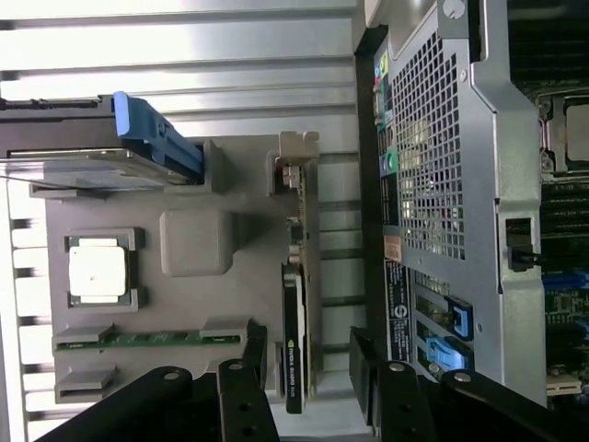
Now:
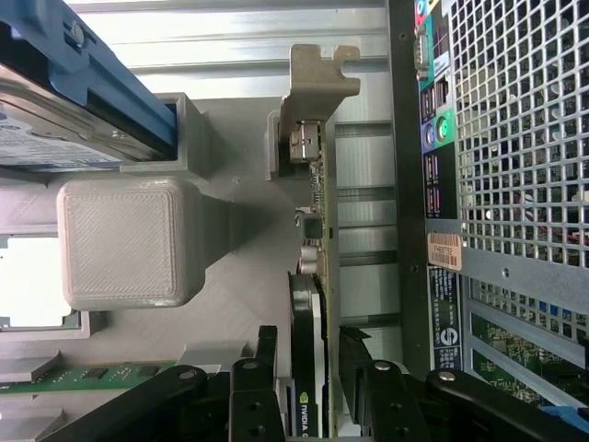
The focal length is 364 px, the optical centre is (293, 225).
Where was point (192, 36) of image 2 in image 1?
[211, 88]
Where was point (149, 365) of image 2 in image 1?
[180, 332]
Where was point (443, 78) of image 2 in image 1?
[390, 127]
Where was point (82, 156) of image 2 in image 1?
[140, 183]
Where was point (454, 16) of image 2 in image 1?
[395, 86]
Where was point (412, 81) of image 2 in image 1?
[372, 124]
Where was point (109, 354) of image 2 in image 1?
[150, 324]
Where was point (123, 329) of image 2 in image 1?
[160, 306]
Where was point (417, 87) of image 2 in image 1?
[376, 128]
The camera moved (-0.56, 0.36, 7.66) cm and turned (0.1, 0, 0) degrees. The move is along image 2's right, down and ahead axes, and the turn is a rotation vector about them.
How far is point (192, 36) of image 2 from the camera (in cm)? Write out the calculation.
Same point in image 1: (211, 88)
Lens distortion: small
Without the rotation = (211, 88) rotated by (-0.1, 0, 0) degrees = (211, 89)
Disparity in y = 89 - 36 = 53 px
Pixels from centre = 89 - 225 = -136 px
Depth = (focal length * move down - pixels from centre * move ahead) / disparity = (364 * 0.36 - (-136) * 7.66) / 53 = (131.04 - (-1041.76)) / 53 = 1172.8 / 53 = 22.1 cm
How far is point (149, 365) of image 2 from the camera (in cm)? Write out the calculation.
Same point in image 1: (180, 332)
Lens distortion: small
Without the rotation = (180, 332) rotated by (-0.1, 0, 0) degrees = (180, 333)
Disparity in y = 333 - 365 = -32 px
Pixels from centre = 333 - 225 = 108 px
Depth = (focal length * move down - pixels from centre * move ahead) / disparity = (364 * 0.36 - 108 * 7.66) / (-32) = (131.04 - 827.28) / (-32) = -696.24 / (-32) = 21.8 cm
